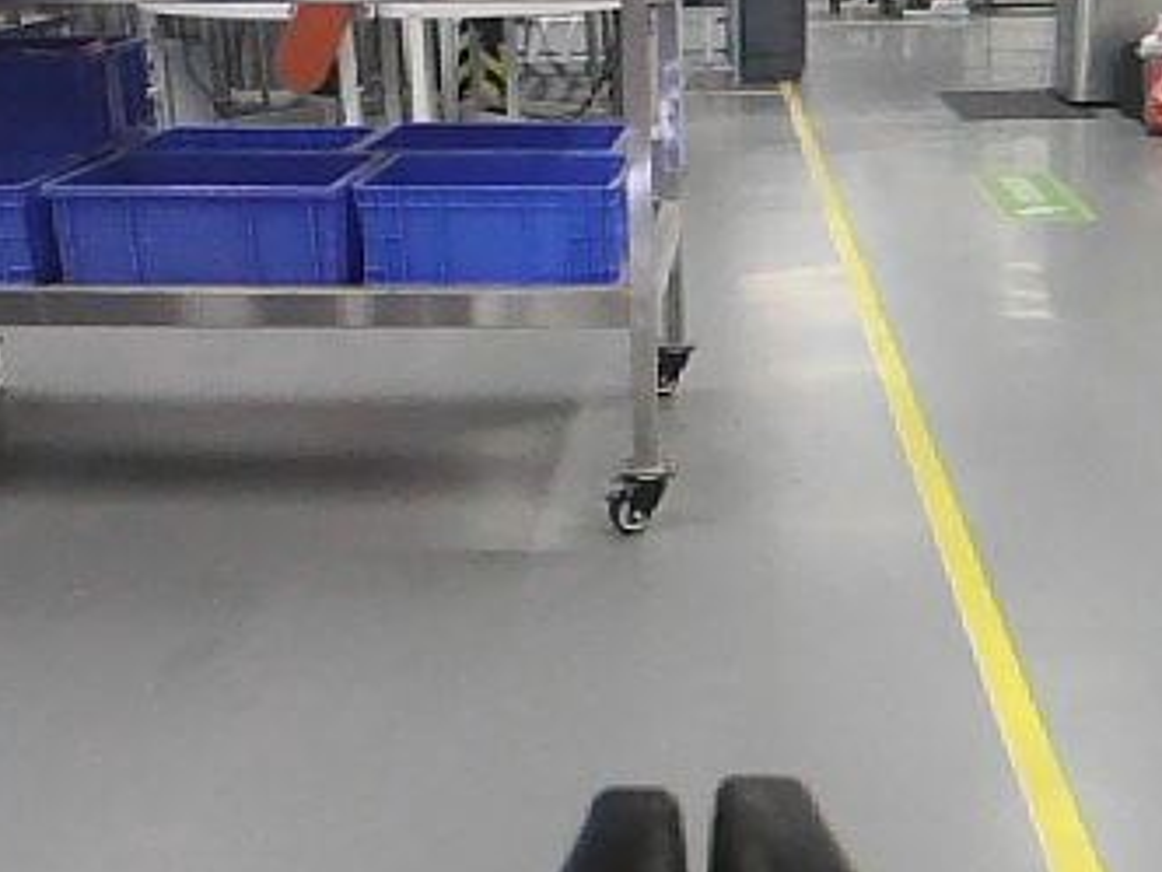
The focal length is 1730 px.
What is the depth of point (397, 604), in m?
2.453
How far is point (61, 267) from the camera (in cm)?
270.0
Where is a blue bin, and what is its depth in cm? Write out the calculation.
Location: (453, 218)
Edge pixels: (362, 218), (628, 218)
Size in pixels = 628 - 362 = 266 px
Physical size ≈ 40.8 cm
Distance from the camera = focal length × physical size / size in pixels = 1730 × 40.8 / 266 = 265.4 cm
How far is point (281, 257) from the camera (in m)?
2.640
